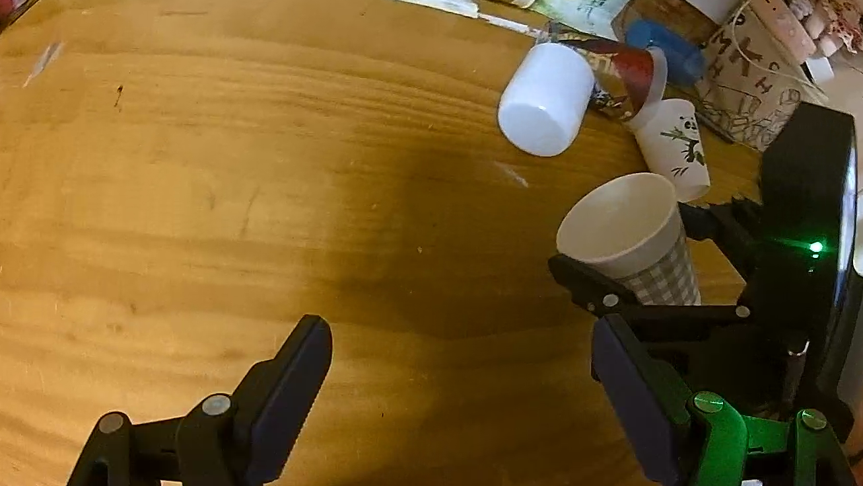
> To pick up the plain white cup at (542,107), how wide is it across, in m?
Roughly 0.062 m.
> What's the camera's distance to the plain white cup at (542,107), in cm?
About 26.8 cm.
